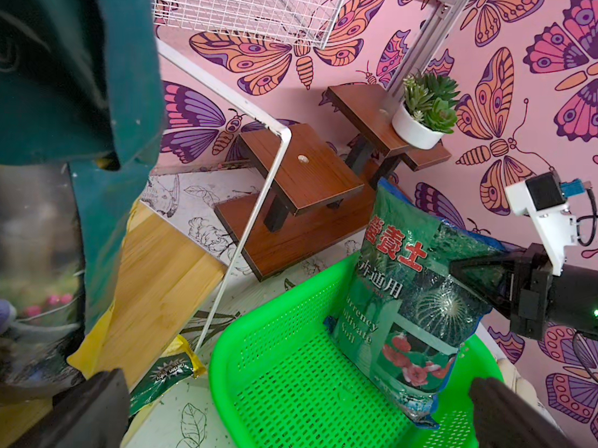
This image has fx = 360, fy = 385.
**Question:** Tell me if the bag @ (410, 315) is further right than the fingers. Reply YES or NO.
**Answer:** YES

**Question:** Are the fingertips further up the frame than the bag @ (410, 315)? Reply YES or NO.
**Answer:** NO

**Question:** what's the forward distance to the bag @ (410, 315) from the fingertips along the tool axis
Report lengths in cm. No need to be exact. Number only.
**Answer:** 27

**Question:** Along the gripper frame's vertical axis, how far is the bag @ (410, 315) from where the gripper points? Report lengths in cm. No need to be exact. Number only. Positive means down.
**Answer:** 24

